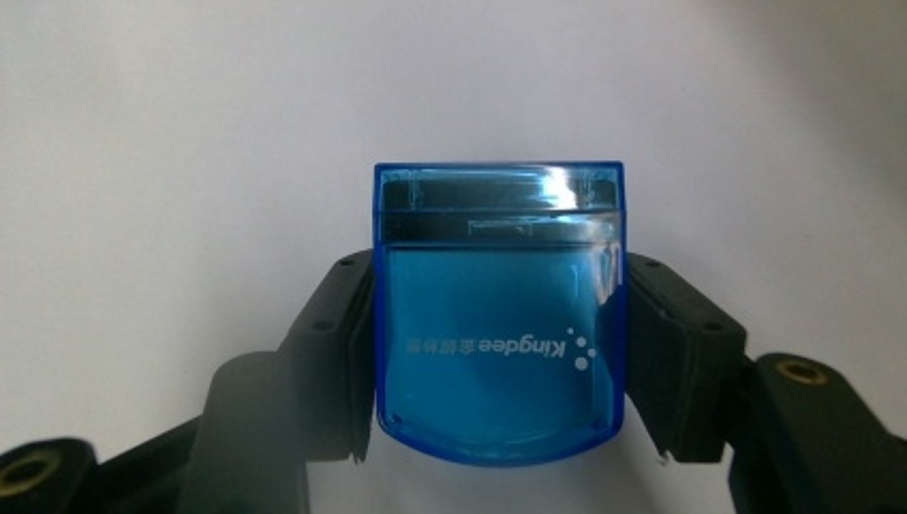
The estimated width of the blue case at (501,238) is 44 mm.
